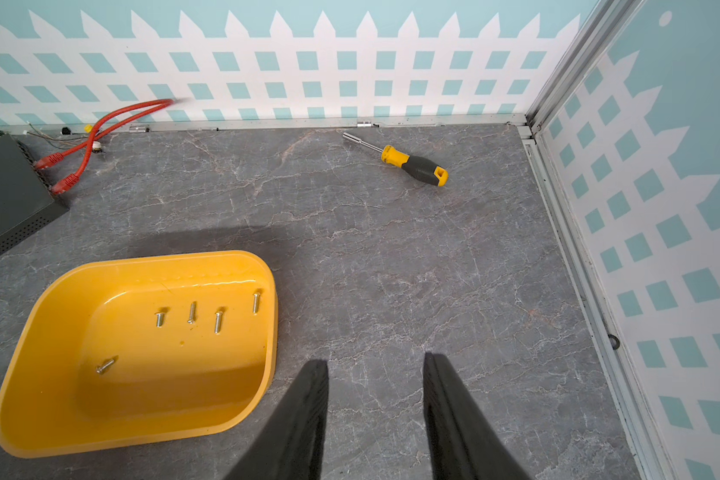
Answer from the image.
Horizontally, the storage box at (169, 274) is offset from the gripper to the left.
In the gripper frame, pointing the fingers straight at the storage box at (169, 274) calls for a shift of 0.260 metres left and 0.134 metres down.
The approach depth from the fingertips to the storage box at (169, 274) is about 0.227 metres.
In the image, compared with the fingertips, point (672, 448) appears lower.
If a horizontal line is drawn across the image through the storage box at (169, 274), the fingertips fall below it.
